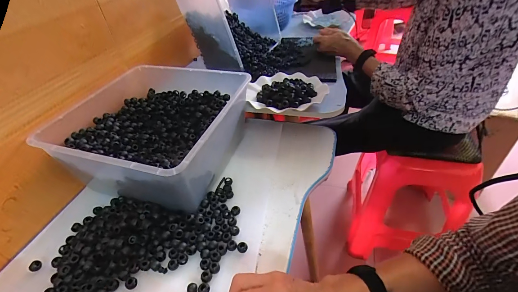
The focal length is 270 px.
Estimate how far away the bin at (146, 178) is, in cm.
53.6
